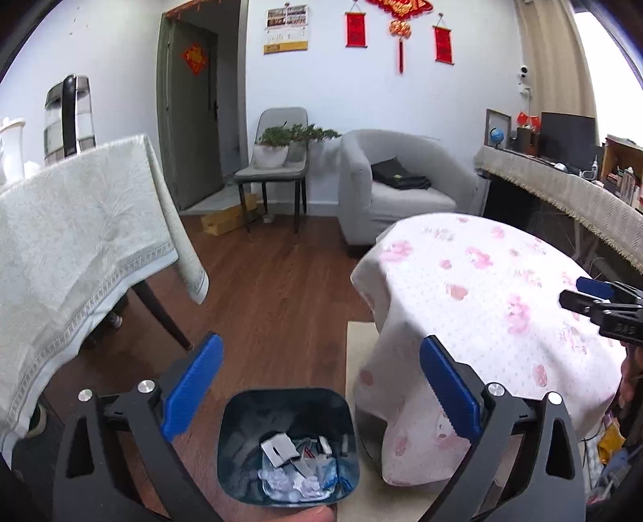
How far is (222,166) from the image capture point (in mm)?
2651

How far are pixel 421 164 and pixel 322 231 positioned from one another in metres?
0.781

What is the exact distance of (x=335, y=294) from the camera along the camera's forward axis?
1.069 meters

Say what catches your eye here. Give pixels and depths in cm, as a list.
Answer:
- dark bin (287,446): 48.4 cm

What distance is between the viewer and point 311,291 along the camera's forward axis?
108.9 cm

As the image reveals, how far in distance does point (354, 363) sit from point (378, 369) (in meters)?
0.522

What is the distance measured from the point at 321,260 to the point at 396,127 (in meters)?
1.063

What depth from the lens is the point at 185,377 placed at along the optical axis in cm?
7.4

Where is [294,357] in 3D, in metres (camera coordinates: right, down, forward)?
(-0.083, 0.307, 0.790)

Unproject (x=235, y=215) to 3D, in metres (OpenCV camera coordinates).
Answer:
(-0.593, -0.356, 1.648)

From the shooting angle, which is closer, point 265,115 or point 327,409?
point 327,409

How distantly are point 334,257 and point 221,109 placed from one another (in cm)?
230.9

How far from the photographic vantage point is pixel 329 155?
5.267 ft

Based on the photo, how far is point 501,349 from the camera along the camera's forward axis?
18.3 cm

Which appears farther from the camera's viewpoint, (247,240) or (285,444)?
(247,240)

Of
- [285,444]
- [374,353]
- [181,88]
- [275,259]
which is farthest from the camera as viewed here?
[181,88]

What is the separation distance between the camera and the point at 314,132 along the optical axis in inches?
53.38

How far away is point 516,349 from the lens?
0.590 feet
